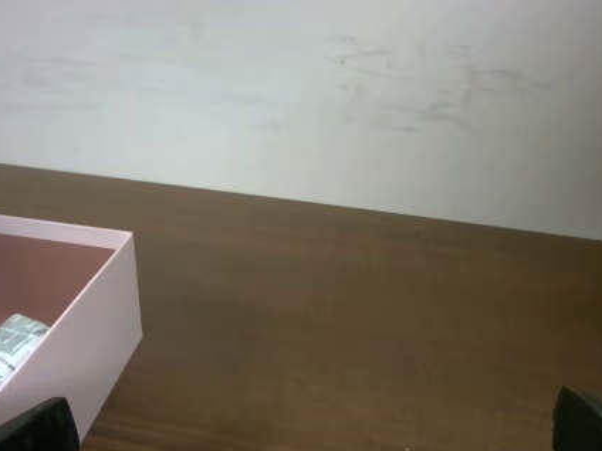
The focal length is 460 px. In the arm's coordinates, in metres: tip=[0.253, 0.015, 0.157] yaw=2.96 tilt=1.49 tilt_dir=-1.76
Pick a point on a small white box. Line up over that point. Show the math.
Small white box: pixel (43, 270)
Spot straight below the gripper: below the image
Offset right in the image ≈ -0.174 m
Offset up in the image ≈ 0.219 m
Image right, in the arm's axes = (cos(yaw), sin(yaw)) = (cos(2.96), sin(2.96)) = (-0.984, 0.181)
Image up, in the arm's axes = (-sin(yaw), cos(yaw)) = (-0.181, -0.984)
Move = offset right · image right + offset up · image up = -0.174 · (-0.984, 0.181) + 0.219 · (-0.181, -0.984) = (0.132, -0.247) m
Target = tip + move = (0.253, 0.015) + (0.132, -0.247) = (0.385, -0.232) m
Distance to move = √(0.132² + (-0.247)²) = 0.280 m
Lined up already (within 0.02 m)? 0.280 ≥ 0.02, so no
